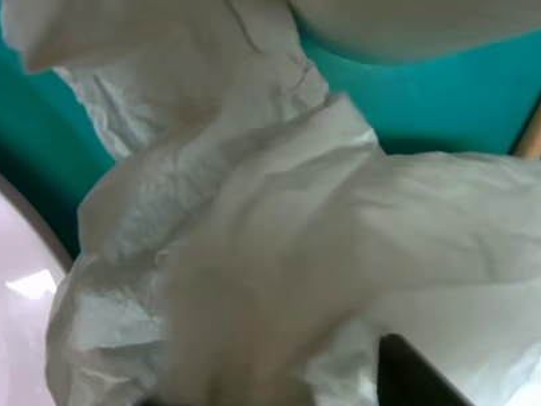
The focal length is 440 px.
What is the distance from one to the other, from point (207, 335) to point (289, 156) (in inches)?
1.66

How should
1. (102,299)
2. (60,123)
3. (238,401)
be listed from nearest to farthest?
(238,401) → (102,299) → (60,123)

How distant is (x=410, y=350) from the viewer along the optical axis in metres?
0.081

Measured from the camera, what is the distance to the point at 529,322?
9.5 cm

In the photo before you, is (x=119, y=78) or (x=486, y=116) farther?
(x=486, y=116)

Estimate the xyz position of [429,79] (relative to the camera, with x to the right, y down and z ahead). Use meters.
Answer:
(0.045, -0.035, 0.120)

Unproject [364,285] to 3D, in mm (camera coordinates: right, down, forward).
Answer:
(20, 17, 89)

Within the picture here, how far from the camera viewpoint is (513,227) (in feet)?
0.333

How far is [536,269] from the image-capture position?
99mm

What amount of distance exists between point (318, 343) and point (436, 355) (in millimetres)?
28

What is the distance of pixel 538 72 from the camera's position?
0.118 m

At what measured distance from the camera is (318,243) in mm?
92

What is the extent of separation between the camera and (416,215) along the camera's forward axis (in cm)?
9.8

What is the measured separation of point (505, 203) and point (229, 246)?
69 mm

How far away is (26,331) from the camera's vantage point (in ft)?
0.443

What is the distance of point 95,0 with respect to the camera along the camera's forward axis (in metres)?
0.097

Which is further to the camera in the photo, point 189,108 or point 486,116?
point 486,116

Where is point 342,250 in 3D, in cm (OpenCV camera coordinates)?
(1.6, 1.0, 9.2)

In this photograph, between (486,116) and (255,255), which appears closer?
(255,255)

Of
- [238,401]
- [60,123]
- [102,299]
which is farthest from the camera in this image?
[60,123]

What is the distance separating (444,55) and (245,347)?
9.2 cm

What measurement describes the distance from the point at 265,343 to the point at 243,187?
0.109 ft
